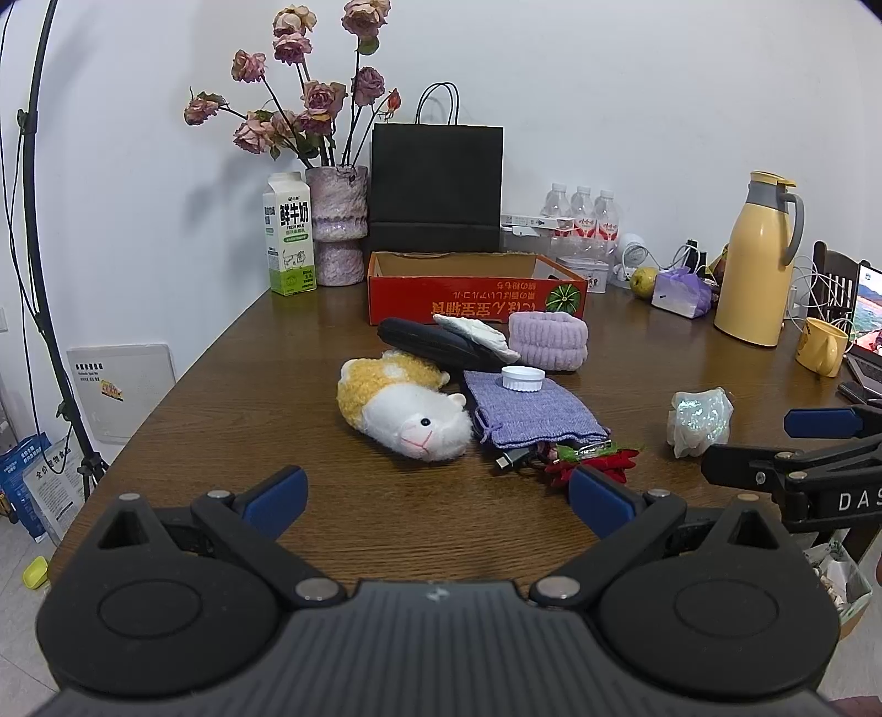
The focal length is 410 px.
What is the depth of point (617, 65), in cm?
71.7
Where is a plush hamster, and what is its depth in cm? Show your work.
Pixel: (390, 399)
Edges: (340, 376), (471, 432)
Size in the image = √((471 - 340)² + (432 - 376)²) = 142 px
Actual size ≈ 11.1 cm
Depth = focal length · actual size / size in the image = 410 · 11.1 / 142 = 32.0 cm
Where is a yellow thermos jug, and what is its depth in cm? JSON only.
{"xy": [758, 274], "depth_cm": 53.8}
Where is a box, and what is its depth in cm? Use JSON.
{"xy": [488, 287], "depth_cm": 57.1}
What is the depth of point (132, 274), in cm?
82.2
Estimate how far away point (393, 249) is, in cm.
77.1
